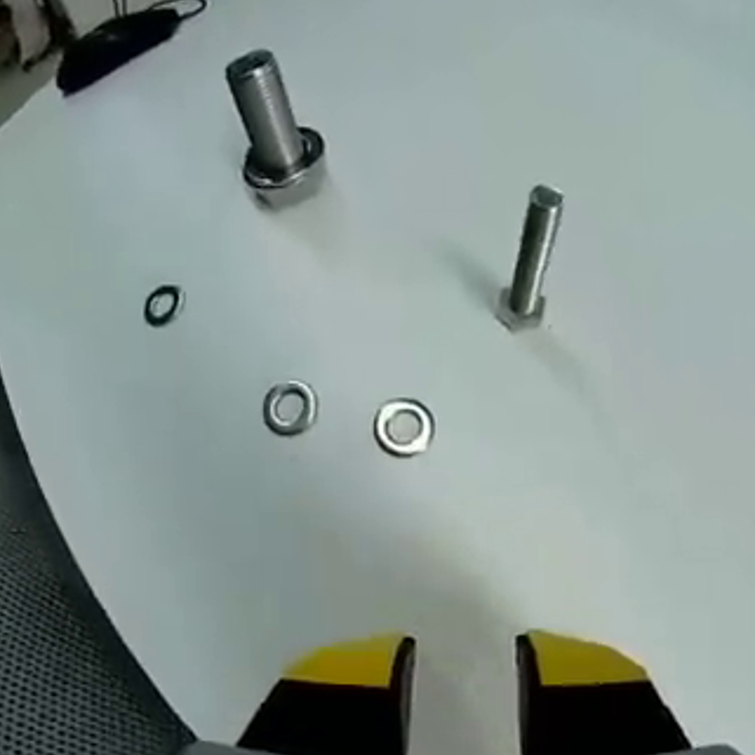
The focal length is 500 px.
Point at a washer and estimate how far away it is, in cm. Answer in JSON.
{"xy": [398, 408], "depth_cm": 16.3}
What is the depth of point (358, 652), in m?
0.092
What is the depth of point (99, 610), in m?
0.146
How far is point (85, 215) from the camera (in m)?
0.201
